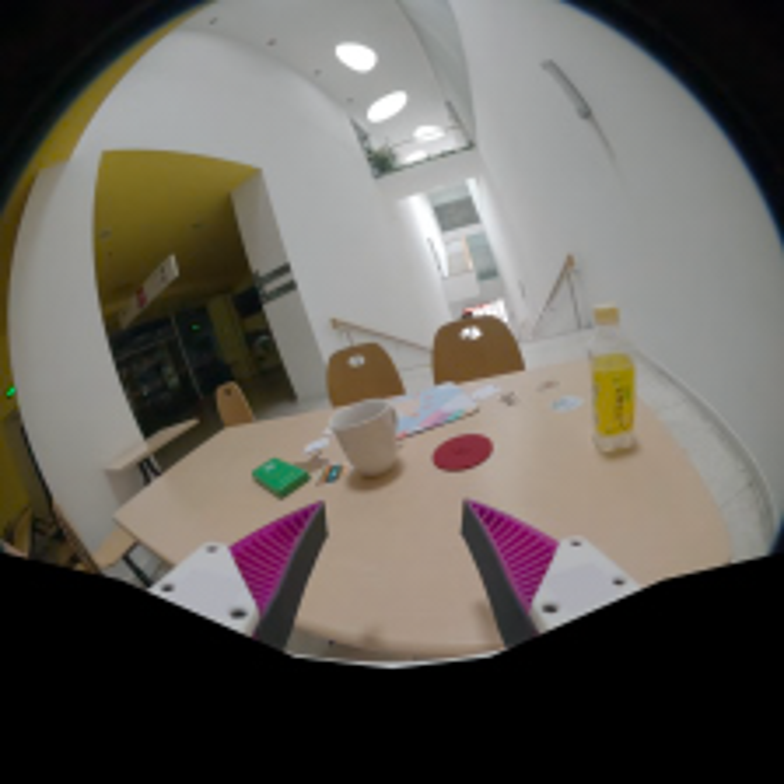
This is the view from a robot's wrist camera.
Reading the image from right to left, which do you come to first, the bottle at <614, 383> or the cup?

The bottle

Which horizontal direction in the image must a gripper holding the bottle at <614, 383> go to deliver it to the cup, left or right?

Left

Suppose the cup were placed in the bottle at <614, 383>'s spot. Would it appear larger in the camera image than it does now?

Yes

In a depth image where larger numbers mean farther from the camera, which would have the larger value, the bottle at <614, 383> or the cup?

The cup

